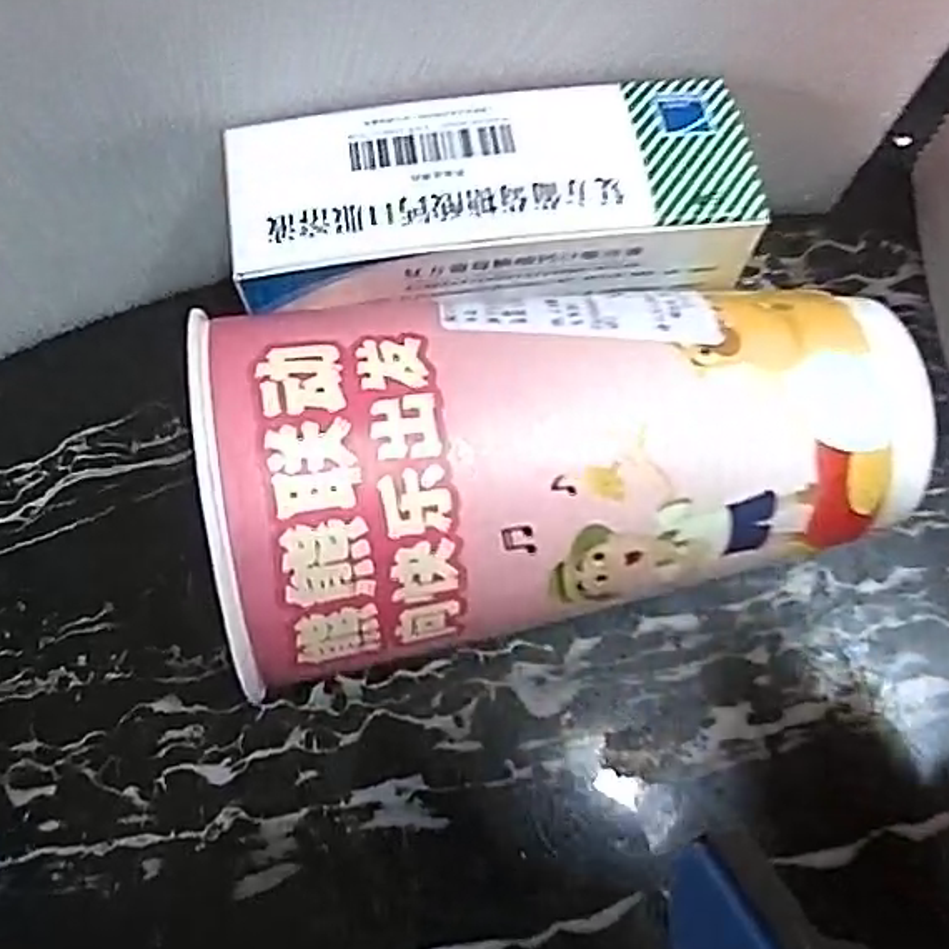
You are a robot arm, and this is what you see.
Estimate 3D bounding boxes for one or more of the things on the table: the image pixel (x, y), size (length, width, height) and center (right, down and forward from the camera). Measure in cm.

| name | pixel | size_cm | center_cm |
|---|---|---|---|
| pink paper cup | [378, 485] | [16.3, 7.2, 8.8] | [2.7, 0.0, 23.8] |

